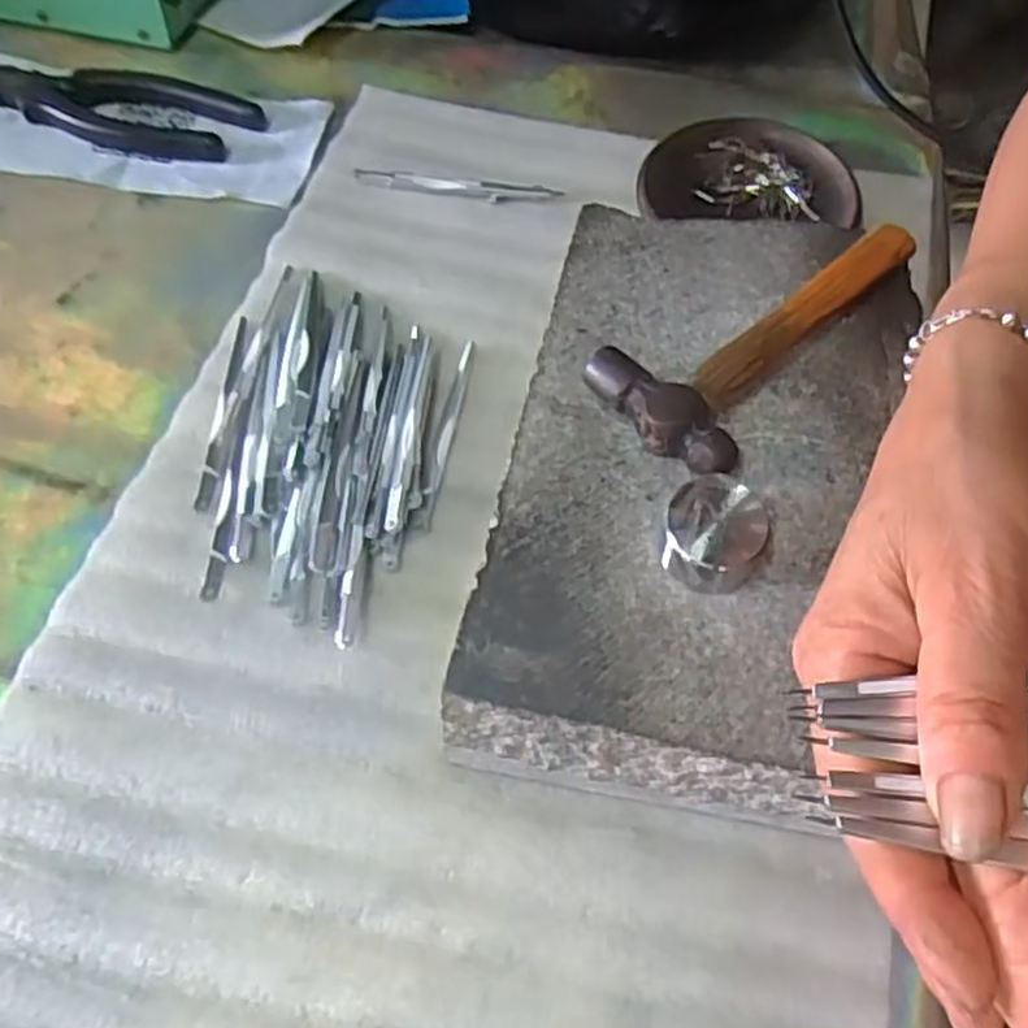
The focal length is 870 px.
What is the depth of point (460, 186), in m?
0.455
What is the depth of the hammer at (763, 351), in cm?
34.3
